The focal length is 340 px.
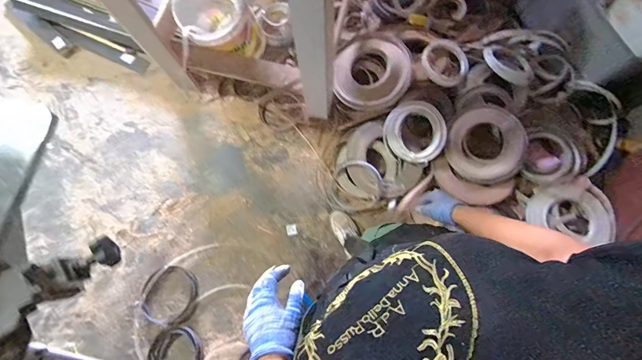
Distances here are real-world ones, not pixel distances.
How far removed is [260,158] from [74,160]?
33.54 inches

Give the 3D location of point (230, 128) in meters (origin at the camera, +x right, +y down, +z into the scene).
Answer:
(-0.412, -0.238, 1.551)

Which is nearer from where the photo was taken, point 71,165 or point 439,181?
point 439,181

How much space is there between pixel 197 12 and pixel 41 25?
2.890 feet

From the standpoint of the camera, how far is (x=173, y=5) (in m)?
1.378

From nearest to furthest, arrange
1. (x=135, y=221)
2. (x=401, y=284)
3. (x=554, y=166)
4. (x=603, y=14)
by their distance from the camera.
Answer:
1. (x=401, y=284)
2. (x=603, y=14)
3. (x=554, y=166)
4. (x=135, y=221)

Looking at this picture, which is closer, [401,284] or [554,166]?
[401,284]

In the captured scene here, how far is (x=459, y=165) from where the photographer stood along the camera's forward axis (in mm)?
1402

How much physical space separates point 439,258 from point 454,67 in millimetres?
1285

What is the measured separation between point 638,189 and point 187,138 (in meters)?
1.761

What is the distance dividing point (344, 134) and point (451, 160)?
0.467m

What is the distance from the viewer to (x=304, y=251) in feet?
4.724

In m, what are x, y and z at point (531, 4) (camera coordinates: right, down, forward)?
(0.844, -0.703, 1.312)

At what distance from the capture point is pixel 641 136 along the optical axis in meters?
1.391

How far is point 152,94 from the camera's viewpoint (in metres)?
1.622

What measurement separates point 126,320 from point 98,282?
21.0 centimetres

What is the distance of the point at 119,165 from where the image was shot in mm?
1559

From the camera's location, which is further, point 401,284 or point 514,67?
point 514,67

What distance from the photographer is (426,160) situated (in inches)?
54.99

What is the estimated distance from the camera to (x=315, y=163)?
148.1 centimetres

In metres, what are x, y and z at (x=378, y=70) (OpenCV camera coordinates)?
(0.246, -0.471, 1.428)

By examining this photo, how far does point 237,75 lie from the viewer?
56.54 inches

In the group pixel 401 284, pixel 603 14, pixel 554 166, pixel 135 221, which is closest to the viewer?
pixel 401 284
